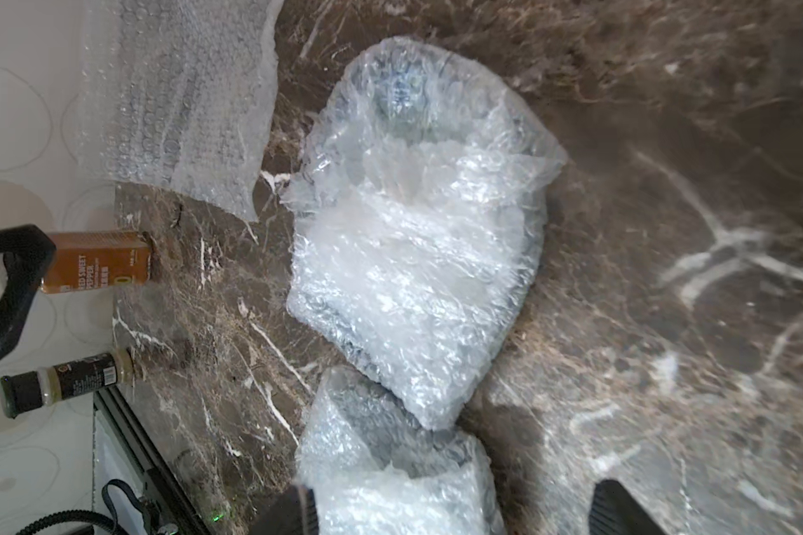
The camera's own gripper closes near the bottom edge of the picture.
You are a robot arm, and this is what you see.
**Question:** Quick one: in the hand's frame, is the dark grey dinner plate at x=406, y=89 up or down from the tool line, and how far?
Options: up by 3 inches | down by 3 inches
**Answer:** up by 3 inches

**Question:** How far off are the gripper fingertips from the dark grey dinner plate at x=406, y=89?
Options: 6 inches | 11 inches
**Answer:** 6 inches

